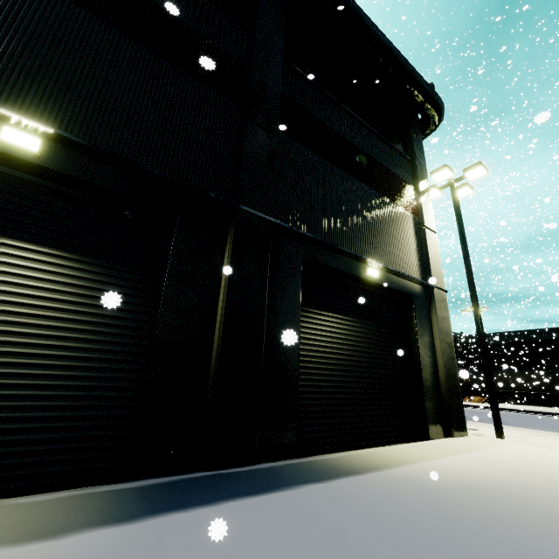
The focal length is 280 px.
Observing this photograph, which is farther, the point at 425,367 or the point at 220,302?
the point at 425,367

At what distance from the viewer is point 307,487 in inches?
155

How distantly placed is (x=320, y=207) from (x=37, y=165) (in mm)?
6094

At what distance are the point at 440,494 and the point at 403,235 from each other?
8186 mm

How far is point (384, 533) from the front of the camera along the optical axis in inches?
112

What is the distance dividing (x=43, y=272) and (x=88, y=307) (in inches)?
31.8

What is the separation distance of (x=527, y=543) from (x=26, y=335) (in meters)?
6.48

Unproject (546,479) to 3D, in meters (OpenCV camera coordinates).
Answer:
(4.68, 3.52, 4.91)

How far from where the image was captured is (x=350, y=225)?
8562 millimetres

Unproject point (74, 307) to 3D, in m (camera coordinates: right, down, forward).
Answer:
(-3.21, 0.45, 4.39)

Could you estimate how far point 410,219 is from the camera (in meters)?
11.0

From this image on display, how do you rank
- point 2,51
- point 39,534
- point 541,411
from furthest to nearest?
point 541,411 > point 2,51 > point 39,534

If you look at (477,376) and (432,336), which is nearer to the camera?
(432,336)

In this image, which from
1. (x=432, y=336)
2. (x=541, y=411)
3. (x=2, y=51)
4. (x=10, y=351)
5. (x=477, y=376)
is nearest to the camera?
(x=10, y=351)

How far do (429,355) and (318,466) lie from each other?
6.19 m

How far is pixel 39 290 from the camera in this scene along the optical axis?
4191mm

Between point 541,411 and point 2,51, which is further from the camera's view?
point 541,411

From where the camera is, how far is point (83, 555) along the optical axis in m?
2.26

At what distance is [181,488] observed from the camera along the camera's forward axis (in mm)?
3701

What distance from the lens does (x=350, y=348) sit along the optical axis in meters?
7.73

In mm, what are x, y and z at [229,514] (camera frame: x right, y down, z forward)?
(-554, 2596, 3082)

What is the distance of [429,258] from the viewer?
10602mm

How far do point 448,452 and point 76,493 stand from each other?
7.43 meters
